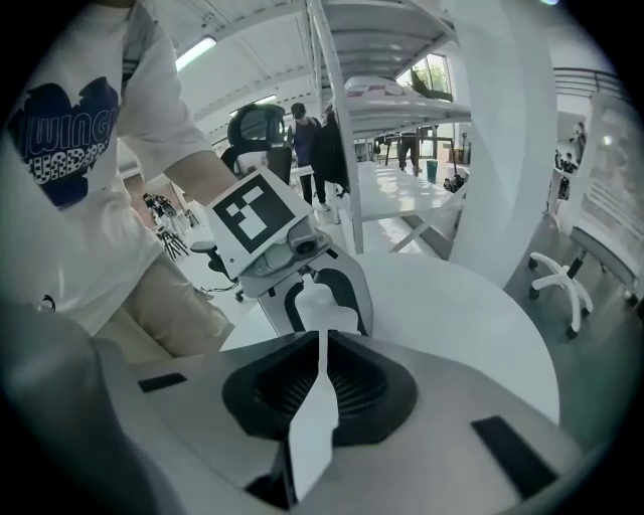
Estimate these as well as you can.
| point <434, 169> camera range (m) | 2.03 |
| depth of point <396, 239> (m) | 1.18 |
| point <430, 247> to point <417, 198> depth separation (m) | 0.36 |
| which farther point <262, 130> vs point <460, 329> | point <262, 130> |
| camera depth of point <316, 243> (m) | 0.14 |
